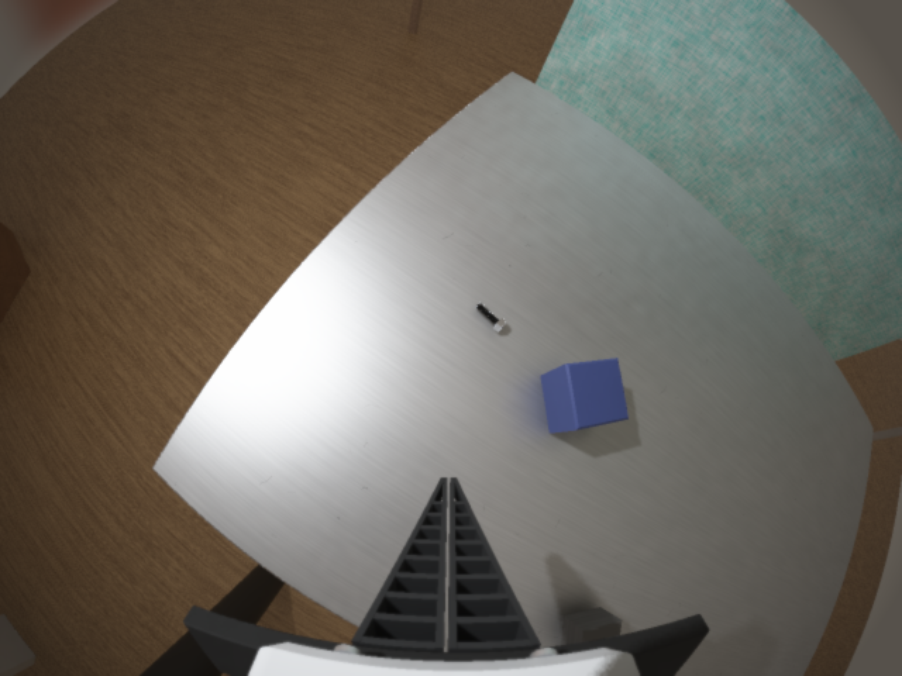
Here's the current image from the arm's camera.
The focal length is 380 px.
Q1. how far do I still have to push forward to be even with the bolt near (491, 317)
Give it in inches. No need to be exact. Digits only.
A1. 6

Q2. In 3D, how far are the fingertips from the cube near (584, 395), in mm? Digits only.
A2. 125

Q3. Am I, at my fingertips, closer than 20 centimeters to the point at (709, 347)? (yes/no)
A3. no

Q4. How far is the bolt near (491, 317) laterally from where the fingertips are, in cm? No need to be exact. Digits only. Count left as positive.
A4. -3

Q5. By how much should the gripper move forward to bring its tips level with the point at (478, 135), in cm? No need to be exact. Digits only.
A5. 24

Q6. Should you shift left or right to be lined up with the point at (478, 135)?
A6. right

